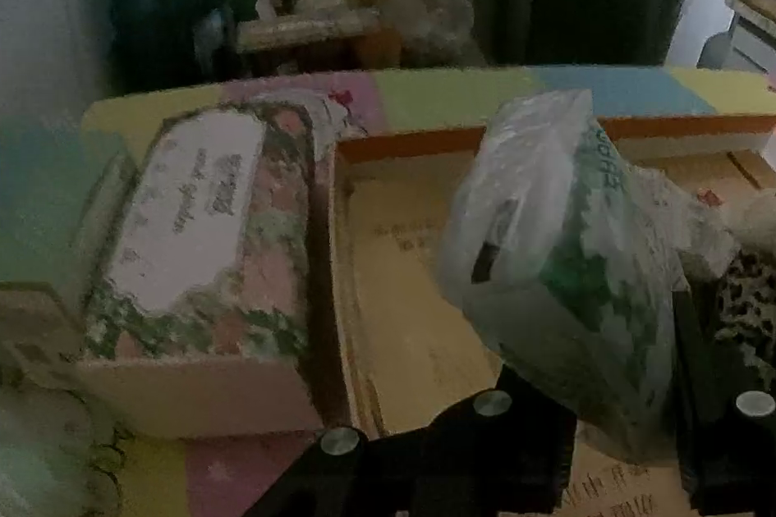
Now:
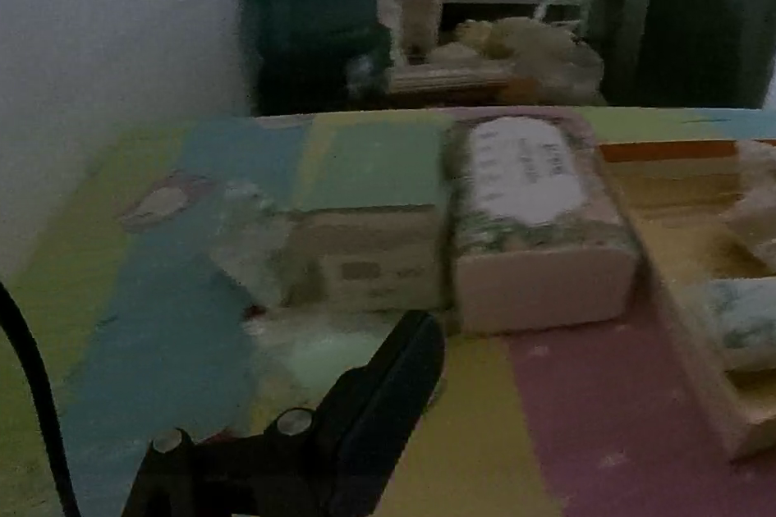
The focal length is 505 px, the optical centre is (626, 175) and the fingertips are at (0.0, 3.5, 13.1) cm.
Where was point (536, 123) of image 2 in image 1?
[242, 120]
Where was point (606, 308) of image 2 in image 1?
[293, 417]
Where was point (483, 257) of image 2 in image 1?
[90, 364]
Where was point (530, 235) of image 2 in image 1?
[143, 334]
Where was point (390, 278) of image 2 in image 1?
[58, 362]
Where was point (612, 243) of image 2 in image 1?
[250, 348]
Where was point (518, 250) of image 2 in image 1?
[125, 358]
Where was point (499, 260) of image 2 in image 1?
[105, 370]
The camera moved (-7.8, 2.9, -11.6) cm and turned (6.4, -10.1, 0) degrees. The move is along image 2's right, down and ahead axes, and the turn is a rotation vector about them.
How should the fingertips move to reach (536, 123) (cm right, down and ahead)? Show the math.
Same point in image 1: (242, 120)
Lens distortion: too large to triangulate
Depth ≈ 31.3 cm
Right of the camera = (x - centre x) · depth / focal length = (536 - 626) · 31.3 / 505 = -5.6 cm
Down from the camera = (y - centre y) · depth / focal length = (123 - 175) · 31.3 / 505 = -3.2 cm
Offset = (right, down, depth) - fingertips = (-5.6, -3.2, 31.3) - (0.0, 3.5, 13.1) = (-5.6, -6.7, 18.2) cm
Between the fingers? no
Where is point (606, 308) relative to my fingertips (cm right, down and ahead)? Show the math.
Same point in image 1: (293, 417)
Lens distortion: too large to triangulate
Depth ≈ 24.8 cm
Right of the camera ≈ -1.0 cm
Down from the camera ≈ 6.7 cm
Offset = (right, down, depth) - fingertips = (-1.0, 6.7, 24.8) - (0.0, 3.5, 13.1) = (-1.0, 3.2, 11.7) cm
Between the fingers? no
